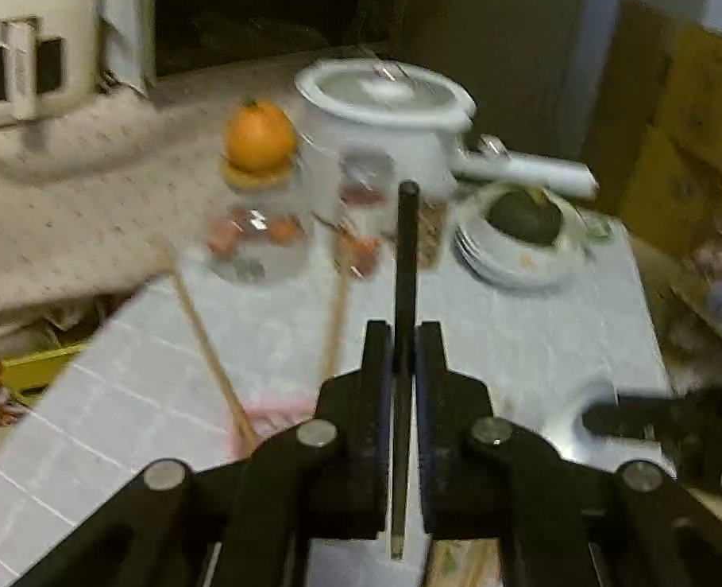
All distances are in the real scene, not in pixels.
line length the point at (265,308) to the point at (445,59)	69.5 centimetres
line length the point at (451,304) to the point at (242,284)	24.7 centimetres
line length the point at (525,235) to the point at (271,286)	30.5 centimetres
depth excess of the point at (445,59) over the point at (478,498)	85.4 centimetres
